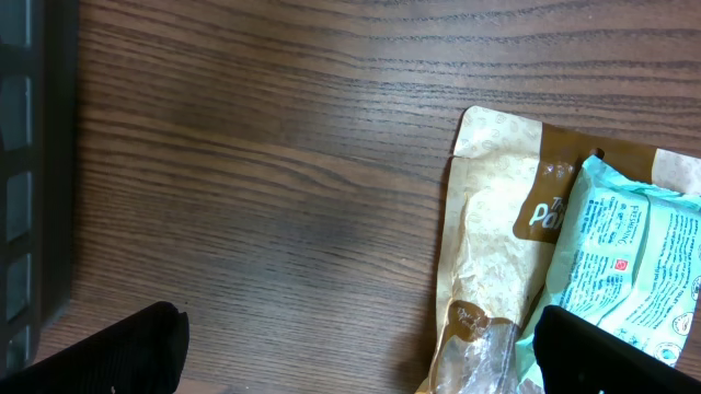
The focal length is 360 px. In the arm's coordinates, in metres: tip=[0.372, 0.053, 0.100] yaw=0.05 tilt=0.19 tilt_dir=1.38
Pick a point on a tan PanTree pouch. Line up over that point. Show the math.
Tan PanTree pouch: pixel (519, 158)
Spot straight below the gripper: (340, 207)
Offset right in the picture: about 0.095 m
Offset up in the picture: about 0.029 m
Picture right, in the arm's axes = (cos(yaw), sin(yaw)) = (cos(0.05), sin(0.05)) = (0.999, 0.050)
Picture up, in the arm's axes = (-sin(yaw), cos(yaw)) = (-0.050, 0.999)
Move = offset right * picture right + offset up * picture up = 0.095 * (0.999, 0.050) + 0.029 * (-0.050, 0.999) = (0.093, 0.034) m
Goal = tip + move = (0.372, 0.053) + (0.093, 0.034) = (0.465, 0.087) m
Length of the move = sqrt(0.093^2 + 0.034^2) = 0.099 m
Lined up before moving (within 0.02 m)? 0.099 >= 0.02, so no
